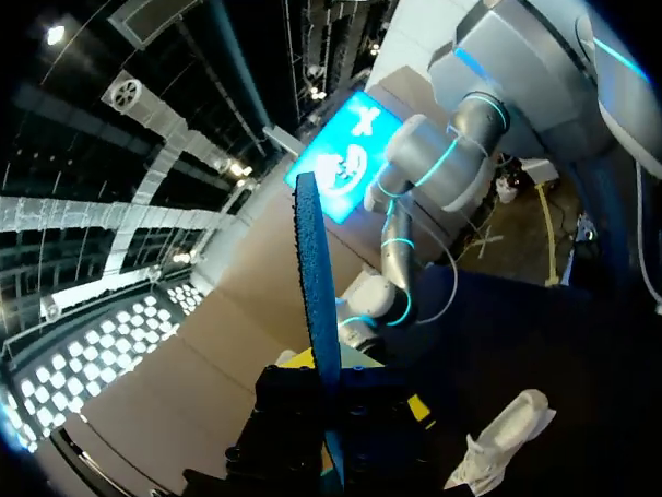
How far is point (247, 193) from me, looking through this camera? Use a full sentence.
Point (247, 193) lies at roughly 273.4 inches from the camera.
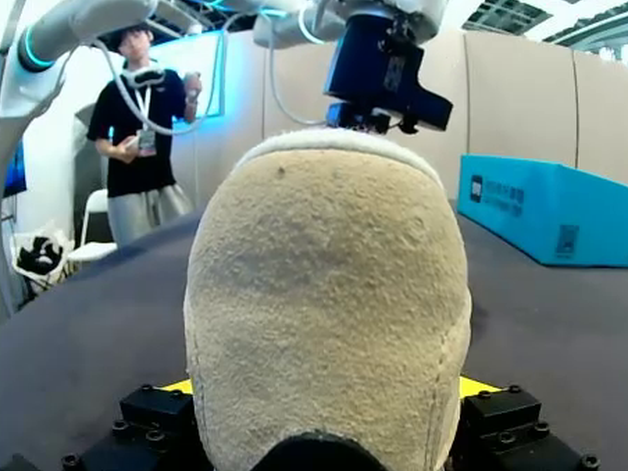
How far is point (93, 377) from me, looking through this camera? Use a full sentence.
Point (93, 377) lies at roughly 5.3 inches from the camera.
